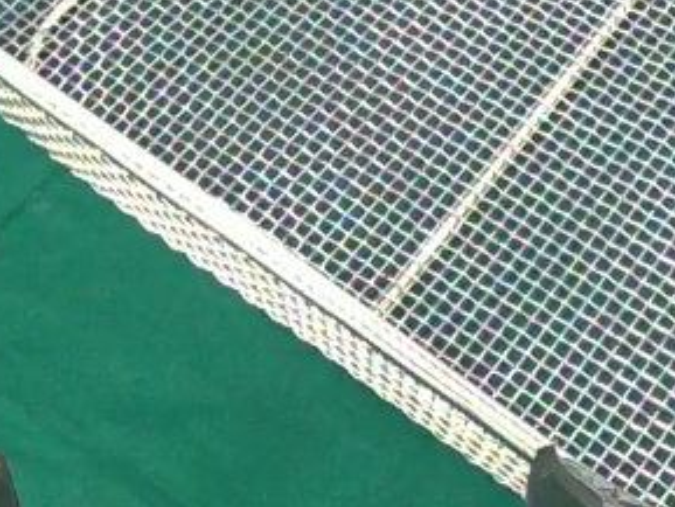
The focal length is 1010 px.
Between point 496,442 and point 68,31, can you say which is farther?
point 68,31

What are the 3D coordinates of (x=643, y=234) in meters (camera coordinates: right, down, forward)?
(0.096, -0.005, 0.327)

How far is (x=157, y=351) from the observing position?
30.7 centimetres

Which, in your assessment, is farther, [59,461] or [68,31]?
[68,31]

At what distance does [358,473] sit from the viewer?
0.292 metres

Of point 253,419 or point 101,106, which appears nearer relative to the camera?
point 253,419

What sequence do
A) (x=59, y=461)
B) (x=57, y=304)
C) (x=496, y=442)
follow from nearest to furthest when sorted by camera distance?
(x=496, y=442)
(x=59, y=461)
(x=57, y=304)

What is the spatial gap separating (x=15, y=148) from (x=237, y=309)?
95 millimetres

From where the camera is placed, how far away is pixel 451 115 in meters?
0.343

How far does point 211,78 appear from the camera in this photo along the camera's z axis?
13.66 inches

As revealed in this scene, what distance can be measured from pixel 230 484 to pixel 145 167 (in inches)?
3.77

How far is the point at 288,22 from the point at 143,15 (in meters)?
0.050

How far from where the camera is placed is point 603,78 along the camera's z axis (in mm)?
350

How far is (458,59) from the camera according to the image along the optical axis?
0.353 metres

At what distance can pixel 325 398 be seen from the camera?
0.301m

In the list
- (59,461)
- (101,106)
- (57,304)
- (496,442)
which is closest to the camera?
(496,442)

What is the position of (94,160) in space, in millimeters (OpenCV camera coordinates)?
(-69, -26, 287)

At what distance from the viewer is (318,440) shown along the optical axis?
11.66 inches

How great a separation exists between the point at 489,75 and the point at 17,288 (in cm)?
17.1

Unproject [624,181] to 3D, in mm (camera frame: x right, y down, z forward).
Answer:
(91, -22, 333)

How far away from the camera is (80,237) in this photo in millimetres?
323

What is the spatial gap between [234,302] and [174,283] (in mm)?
20

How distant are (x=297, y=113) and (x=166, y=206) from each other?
0.240 feet
